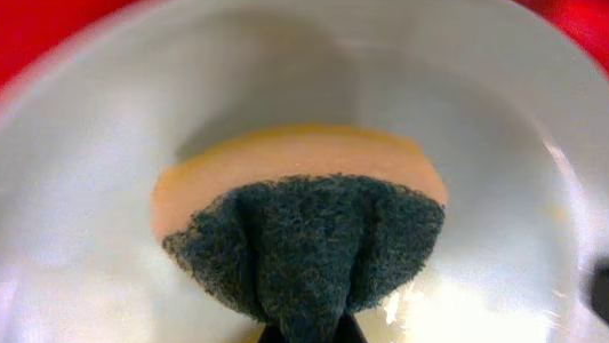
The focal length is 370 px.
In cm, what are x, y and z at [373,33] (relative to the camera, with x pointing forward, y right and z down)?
(8.3, 1.5, -3.1)

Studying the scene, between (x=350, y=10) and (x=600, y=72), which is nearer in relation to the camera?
(x=350, y=10)

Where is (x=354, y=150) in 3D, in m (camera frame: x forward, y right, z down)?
(0.090, 0.012, -0.005)

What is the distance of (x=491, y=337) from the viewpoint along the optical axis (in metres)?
0.112

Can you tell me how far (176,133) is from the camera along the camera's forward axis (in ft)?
0.282

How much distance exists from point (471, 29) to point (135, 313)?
0.109 m

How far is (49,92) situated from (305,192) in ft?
0.193

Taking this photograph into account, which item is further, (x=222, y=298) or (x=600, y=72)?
(x=600, y=72)

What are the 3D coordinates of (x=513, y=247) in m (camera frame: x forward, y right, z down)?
(0.107, 0.062, 0.023)

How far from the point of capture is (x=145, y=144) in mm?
86

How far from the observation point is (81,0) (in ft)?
0.266

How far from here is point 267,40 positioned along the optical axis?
81 mm

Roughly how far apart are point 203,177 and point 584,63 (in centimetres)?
10.8

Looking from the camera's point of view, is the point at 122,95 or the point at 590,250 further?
the point at 590,250

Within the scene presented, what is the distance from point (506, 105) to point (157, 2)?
0.089 metres

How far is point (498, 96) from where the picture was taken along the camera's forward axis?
3.72 inches

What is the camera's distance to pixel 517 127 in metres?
0.098

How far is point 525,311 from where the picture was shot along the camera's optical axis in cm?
11.3

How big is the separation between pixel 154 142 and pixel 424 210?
67mm

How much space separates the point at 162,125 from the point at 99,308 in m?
0.049

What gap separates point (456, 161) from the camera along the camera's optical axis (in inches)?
3.84
